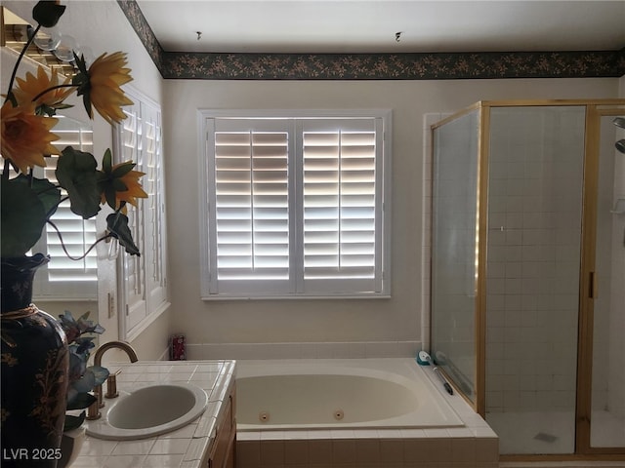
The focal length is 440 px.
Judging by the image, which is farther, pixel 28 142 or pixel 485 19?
pixel 485 19

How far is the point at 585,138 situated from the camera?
2348 mm

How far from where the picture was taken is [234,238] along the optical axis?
2.84 m

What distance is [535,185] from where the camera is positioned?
8.34 feet

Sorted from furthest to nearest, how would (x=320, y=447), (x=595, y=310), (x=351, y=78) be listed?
(x=351, y=78) > (x=595, y=310) > (x=320, y=447)

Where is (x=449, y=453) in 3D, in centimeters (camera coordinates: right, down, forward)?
(62, 100, 201)

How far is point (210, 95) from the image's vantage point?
2.82 metres

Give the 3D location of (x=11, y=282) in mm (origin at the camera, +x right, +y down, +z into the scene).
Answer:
(-488, 78, 717)

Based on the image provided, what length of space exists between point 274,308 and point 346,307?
1.55 feet

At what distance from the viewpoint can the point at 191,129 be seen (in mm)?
2830

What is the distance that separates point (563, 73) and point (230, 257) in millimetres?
2444

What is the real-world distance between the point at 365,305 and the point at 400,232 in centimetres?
54

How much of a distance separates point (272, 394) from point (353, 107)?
1.87 meters

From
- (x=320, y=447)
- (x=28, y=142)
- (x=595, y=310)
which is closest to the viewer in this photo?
(x=28, y=142)

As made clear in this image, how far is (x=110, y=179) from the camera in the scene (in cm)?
74

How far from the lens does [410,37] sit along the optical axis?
8.58 feet

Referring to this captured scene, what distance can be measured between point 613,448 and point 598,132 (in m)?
1.68

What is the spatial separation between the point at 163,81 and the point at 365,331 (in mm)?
2072

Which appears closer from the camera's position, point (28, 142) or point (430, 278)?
point (28, 142)

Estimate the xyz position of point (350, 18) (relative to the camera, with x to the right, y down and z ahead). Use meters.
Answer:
(0.20, -1.15, 2.36)

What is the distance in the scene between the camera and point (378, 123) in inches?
112

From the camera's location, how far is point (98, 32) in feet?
5.88
